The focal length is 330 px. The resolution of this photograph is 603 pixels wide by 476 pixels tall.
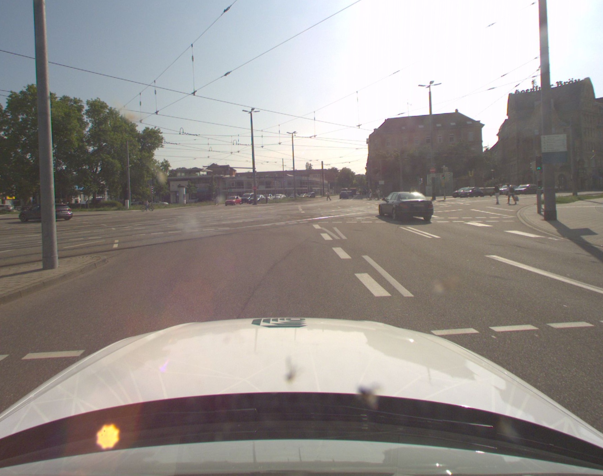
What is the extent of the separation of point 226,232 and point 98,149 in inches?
2290

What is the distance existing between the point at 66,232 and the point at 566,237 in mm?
20162

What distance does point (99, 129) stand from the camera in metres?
50.4

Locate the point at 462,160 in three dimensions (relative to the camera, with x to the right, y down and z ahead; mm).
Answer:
(34677, -16925, 72755)

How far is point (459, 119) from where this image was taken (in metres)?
79.0

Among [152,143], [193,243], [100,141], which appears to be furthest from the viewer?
[152,143]

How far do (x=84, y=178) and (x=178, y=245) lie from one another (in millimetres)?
54519

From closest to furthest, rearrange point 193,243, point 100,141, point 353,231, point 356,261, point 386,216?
1. point 356,261
2. point 193,243
3. point 353,231
4. point 386,216
5. point 100,141

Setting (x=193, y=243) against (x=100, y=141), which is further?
(x=100, y=141)

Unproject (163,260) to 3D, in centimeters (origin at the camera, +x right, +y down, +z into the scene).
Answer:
(-333, 54, 770)

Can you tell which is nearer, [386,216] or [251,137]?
[386,216]

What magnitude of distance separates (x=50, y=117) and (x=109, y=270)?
3.29 m

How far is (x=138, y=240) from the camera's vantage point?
11.4 metres

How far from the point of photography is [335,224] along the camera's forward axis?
1537 centimetres

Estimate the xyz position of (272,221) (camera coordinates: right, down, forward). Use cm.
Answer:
(-160, -89, 1745)

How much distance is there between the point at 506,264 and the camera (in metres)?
7.31

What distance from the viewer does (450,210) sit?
22.6 meters

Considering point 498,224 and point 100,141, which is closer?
point 498,224

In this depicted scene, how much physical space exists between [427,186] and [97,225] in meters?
75.8

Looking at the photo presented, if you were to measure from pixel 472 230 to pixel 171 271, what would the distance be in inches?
438

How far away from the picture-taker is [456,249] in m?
9.11

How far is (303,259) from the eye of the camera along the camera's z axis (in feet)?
25.9

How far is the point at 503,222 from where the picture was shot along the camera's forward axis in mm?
15401
